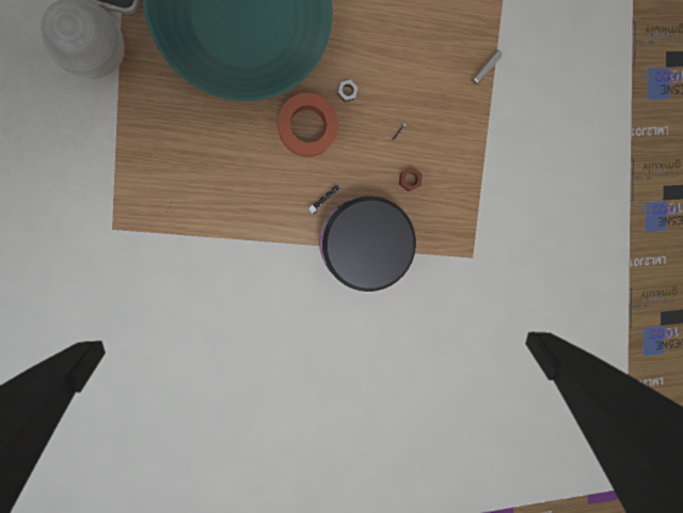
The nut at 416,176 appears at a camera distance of 417 mm.
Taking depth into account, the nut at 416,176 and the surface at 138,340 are 297 mm apart.
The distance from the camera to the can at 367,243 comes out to 387 mm.
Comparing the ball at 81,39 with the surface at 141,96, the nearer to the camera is the ball at 81,39.
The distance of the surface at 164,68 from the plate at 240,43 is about 69 mm.
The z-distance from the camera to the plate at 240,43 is 384 mm.
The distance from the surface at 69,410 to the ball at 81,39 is 311 mm.
